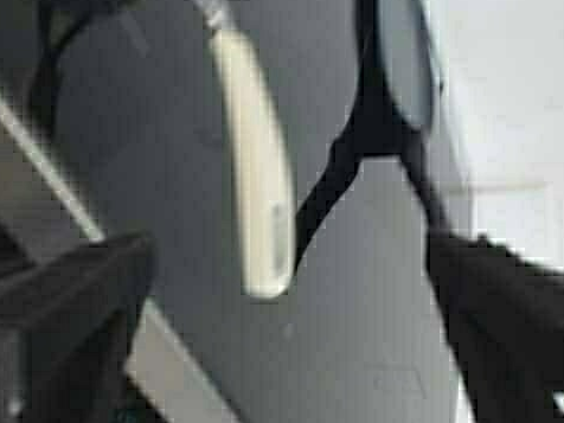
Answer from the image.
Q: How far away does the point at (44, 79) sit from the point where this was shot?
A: 26.1 centimetres
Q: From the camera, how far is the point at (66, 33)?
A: 27.5 centimetres
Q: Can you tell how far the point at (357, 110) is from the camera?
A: 55.5 centimetres
